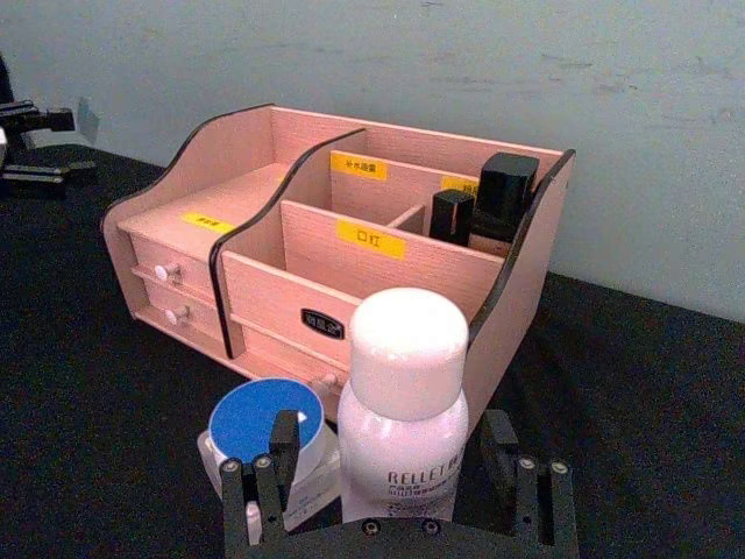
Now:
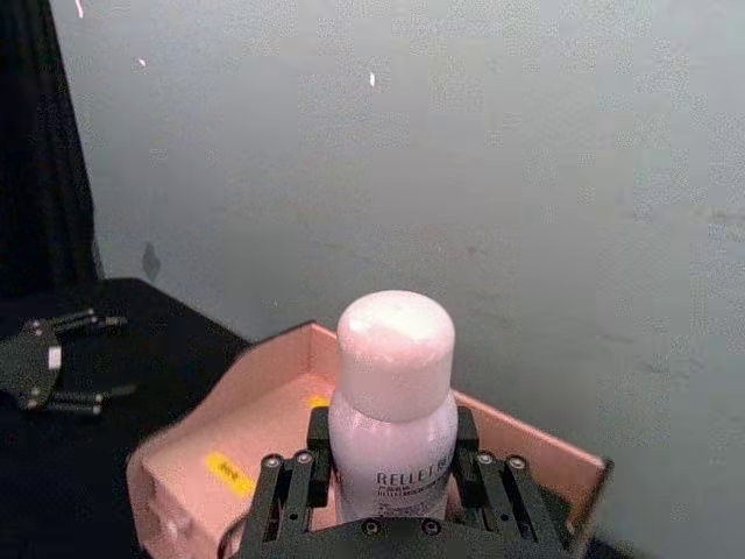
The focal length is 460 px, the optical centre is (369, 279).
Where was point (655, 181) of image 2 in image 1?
out of view
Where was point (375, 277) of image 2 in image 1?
[330, 68]
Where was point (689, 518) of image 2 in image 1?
[636, 236]
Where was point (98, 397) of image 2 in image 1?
[57, 170]
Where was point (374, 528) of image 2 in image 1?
on the gripper
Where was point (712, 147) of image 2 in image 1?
out of view
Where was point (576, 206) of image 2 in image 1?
out of view
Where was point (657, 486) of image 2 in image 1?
[608, 214]
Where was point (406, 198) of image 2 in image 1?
out of view
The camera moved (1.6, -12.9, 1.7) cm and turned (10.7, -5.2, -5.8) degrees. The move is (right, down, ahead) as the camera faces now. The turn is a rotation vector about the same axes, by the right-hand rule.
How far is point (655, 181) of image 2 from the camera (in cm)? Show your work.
In image 1: out of view, so can't triangulate
Depth: about 31.7 cm
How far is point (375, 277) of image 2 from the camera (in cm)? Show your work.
In image 1: (330, 68)
Lens distortion: small
With the camera's turn undone = (330, 68) rotated by (-10.7, 5.2, 5.8) degrees = (389, 164)
Disparity in y = 164 - 277 = -113 px
Pixels from centre = 164 - 279 = -115 px
Depth = (focal length * move down - pixels from centre * move ahead) / disparity = (460 * (-12.9) - (-115) * 1.7) / (-113) = (-5934 - (-195.5)) / (-113) = -5738.5 / (-113) = 50.8 cm
